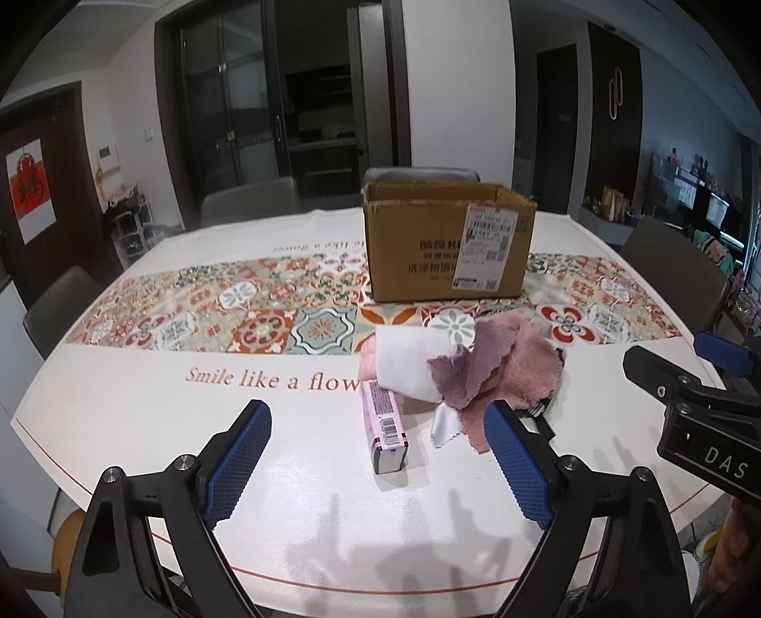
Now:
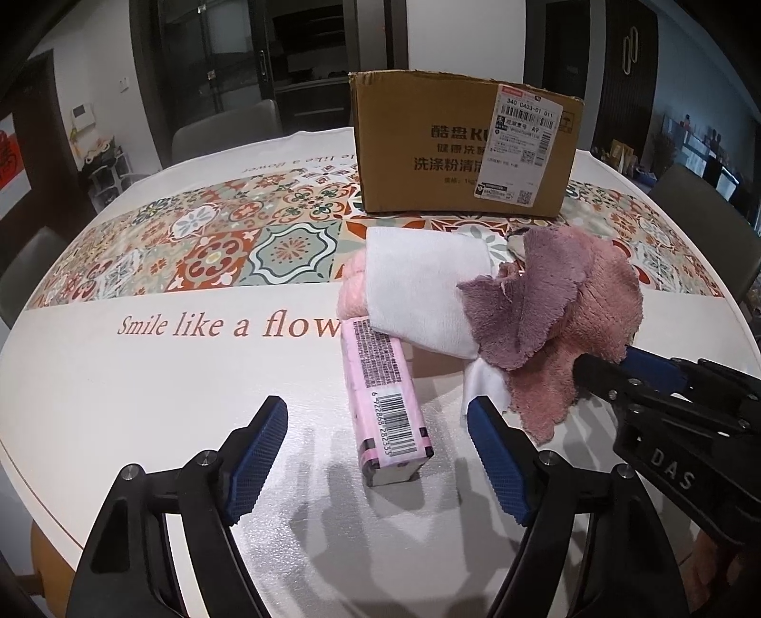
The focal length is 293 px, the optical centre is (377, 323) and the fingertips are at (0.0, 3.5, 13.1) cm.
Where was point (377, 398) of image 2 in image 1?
[381, 419]
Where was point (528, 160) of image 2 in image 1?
[492, 258]
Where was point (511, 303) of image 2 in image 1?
[458, 370]
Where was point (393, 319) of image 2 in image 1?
[390, 380]
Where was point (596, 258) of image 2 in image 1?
[521, 336]
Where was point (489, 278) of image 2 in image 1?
[445, 357]
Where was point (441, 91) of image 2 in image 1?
[426, 215]
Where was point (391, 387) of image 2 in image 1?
[388, 414]
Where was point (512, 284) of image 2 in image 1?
[459, 359]
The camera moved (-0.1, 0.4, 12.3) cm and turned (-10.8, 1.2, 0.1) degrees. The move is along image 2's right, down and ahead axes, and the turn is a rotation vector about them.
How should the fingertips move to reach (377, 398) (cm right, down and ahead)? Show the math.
Same point in image 1: (381, 419)
Lens distortion: too large to triangulate
Depth by eye ≈ 11.1 cm
Right of the camera = (x - centre x) * depth / focal length = (377 - 377) * 11.1 / 293 = 0.0 cm
Down from the camera = (y - centre y) * depth / focal length = (398 - 323) * 11.1 / 293 = 2.8 cm
Offset = (right, down, depth) - fingertips = (0.0, 2.8, 11.1) - (0.0, 3.5, 13.1) = (0.0, -0.7, -2.0) cm
Between the fingers? maybe
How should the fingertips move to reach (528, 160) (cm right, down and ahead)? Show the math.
Same point in image 1: (492, 258)
Lens distortion: too large to triangulate
Depth by eye ≈ 23.1 cm
Right of the camera ≈ 15.2 cm
Down from the camera ≈ -16.3 cm
Offset = (right, down, depth) - fingertips = (15.2, -16.3, 23.1) - (0.0, 3.5, 13.1) = (15.2, -19.8, 10.0) cm
Between the fingers? no
